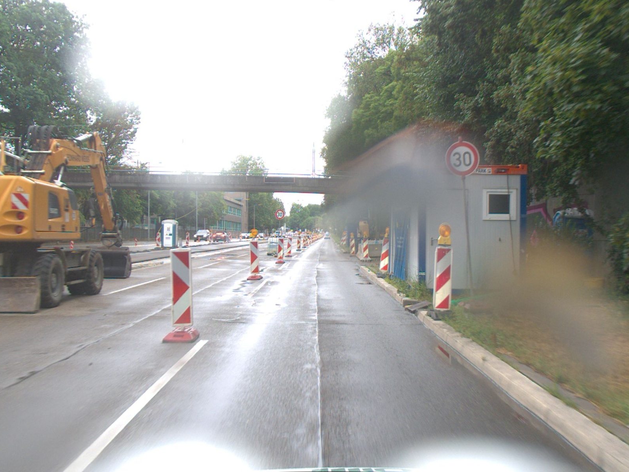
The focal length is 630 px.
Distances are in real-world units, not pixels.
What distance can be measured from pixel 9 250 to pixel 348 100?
57534 mm

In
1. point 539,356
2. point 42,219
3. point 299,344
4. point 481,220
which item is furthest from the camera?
point 481,220

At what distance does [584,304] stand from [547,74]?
588 cm

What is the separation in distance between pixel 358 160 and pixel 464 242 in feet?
175

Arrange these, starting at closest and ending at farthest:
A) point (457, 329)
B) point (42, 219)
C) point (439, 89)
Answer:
point (457, 329), point (42, 219), point (439, 89)

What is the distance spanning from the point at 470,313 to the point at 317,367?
4131 millimetres

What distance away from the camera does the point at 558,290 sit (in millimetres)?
15522

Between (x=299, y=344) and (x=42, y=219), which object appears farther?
(x=42, y=219)

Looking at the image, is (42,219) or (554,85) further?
(42,219)

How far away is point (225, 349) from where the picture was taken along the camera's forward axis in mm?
8452

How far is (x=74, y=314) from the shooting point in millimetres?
11761

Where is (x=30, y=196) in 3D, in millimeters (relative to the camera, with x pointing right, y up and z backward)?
(-5205, 687, -11769)

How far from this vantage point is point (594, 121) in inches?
387

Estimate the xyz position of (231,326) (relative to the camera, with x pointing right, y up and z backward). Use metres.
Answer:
(-1.27, -1.32, -9.77)

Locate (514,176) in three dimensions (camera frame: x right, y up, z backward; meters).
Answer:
(4.51, 1.28, -14.22)

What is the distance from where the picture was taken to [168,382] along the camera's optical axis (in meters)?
6.49

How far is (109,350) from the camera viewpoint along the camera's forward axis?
27.4 ft

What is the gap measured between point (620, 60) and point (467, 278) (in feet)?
23.0

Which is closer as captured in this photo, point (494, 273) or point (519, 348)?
point (519, 348)

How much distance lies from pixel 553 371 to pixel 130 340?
566 cm

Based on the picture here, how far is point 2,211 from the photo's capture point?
11545 mm

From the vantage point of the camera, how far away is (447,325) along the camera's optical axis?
1002 cm

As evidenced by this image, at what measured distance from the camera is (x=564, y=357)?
23.4 feet
